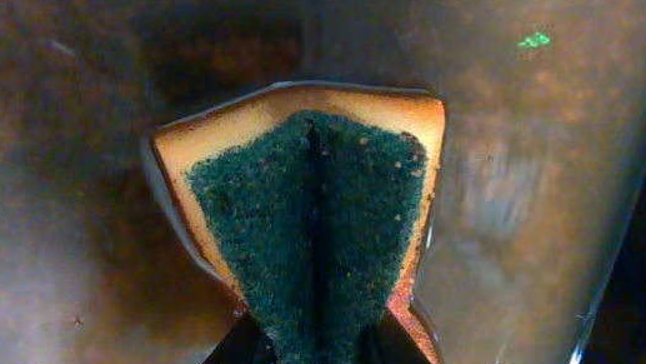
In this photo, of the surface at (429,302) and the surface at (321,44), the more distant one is the surface at (429,302).
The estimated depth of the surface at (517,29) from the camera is 9.6 cm.
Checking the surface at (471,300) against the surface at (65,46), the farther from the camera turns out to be the surface at (471,300).
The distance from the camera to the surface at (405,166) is 7.1 cm.
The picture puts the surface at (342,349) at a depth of 7.8 cm.
